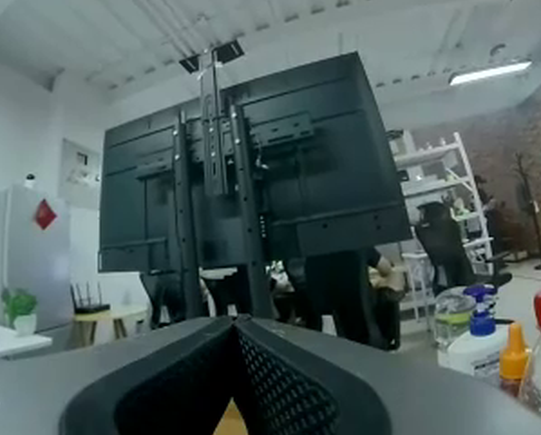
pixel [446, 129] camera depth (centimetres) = 424.4
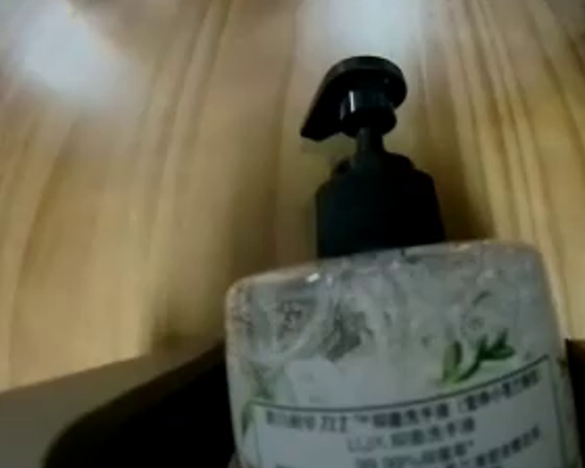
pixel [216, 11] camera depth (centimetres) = 17.1
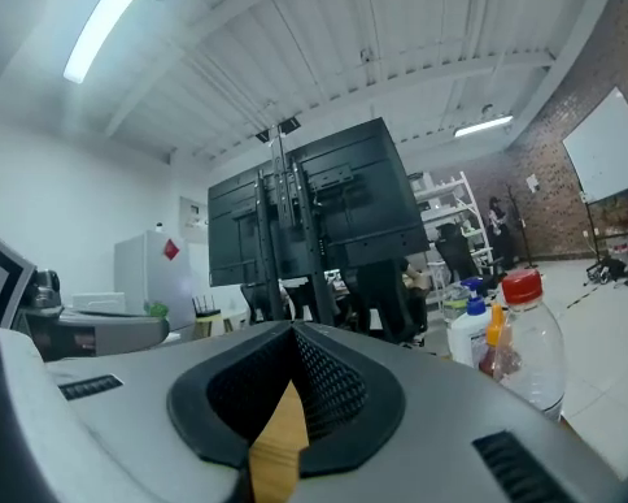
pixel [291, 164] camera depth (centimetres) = 101.3
